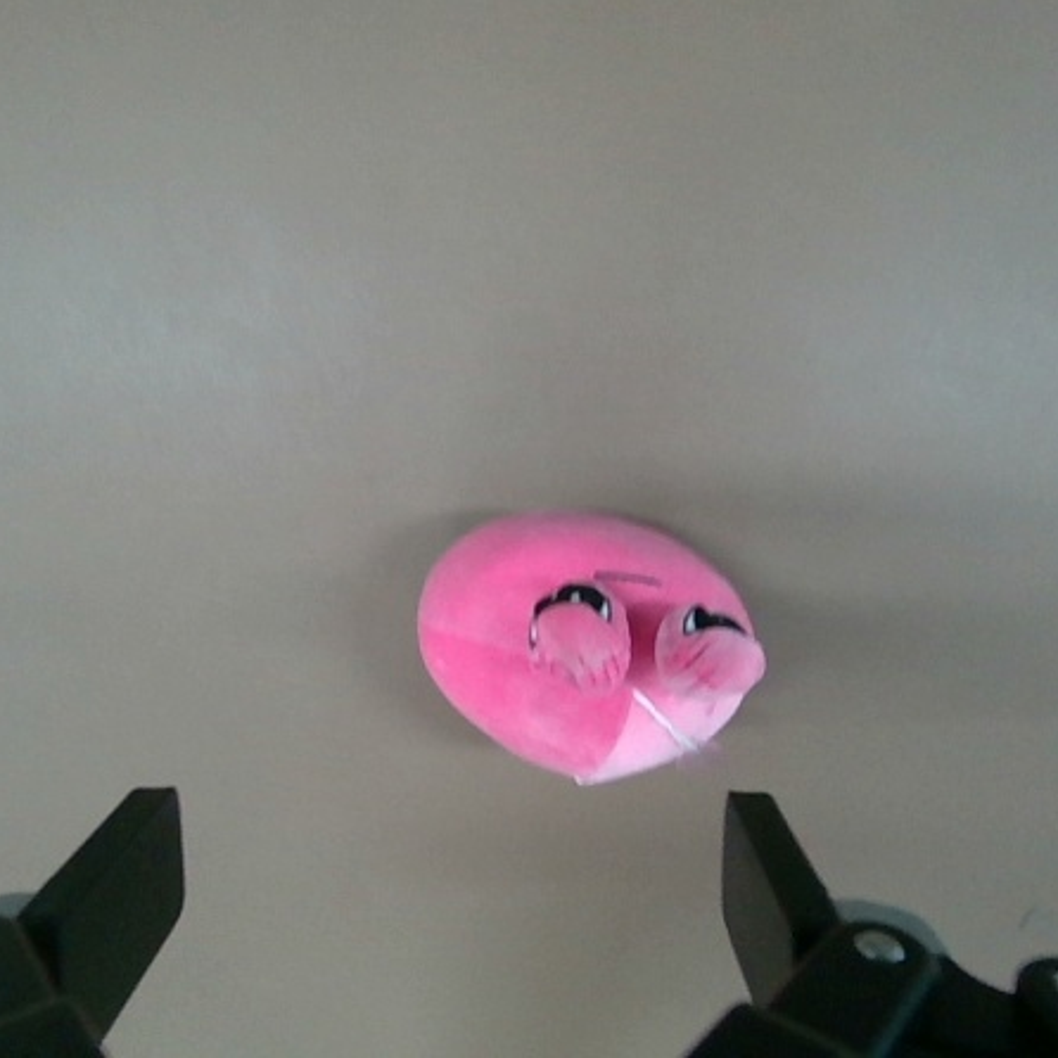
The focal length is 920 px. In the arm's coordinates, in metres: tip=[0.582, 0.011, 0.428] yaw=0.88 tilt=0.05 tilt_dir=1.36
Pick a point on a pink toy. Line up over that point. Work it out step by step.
Pink toy: pixel (589, 644)
Where the gripper would land: (463, 575)
Offset right in the picture ≈ 0.056 m
Offset up in the picture ≈ -0.019 m
Picture right, in the arm's axes = (cos(yaw), sin(yaw)) = (cos(0.88), sin(0.88)) = (0.637, 0.771)
Picture up, in the arm's axes = (-sin(yaw), cos(yaw)) = (-0.771, 0.637)
Move = offset right × picture right + offset up × picture up = 0.056 × (0.637, 0.771) + (-0.019) × (-0.771, 0.637) = (0.050, 0.031) m
Goal = tip + move = (0.582, 0.011) + (0.050, 0.031) = (0.632, 0.042) m
Length of the move = √(0.050² + 0.031²) = 0.059 m
Lined up before moving (within 0.02 m)? 0.059 ≥ 0.02, so no
